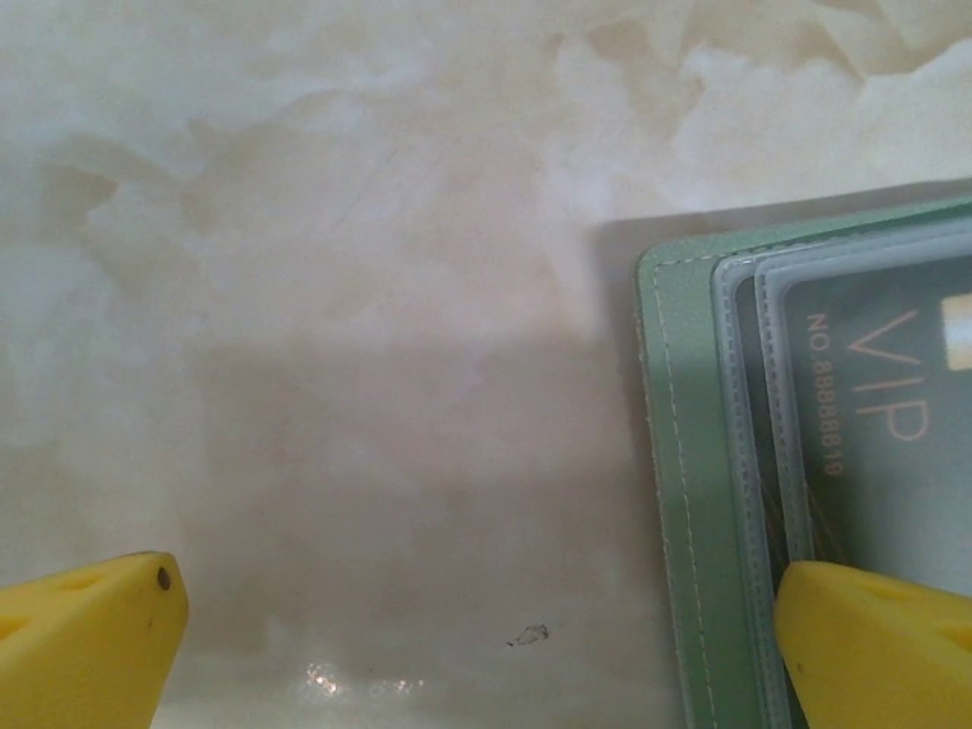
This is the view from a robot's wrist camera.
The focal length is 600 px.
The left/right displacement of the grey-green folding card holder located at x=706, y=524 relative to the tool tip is 1.4 inches right.
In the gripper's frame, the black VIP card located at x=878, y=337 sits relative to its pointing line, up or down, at 1.4 inches up.
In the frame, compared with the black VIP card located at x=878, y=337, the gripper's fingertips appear lower.
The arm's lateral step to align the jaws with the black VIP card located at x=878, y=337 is 2.4 inches right.
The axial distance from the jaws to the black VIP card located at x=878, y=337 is 0.6 inches.
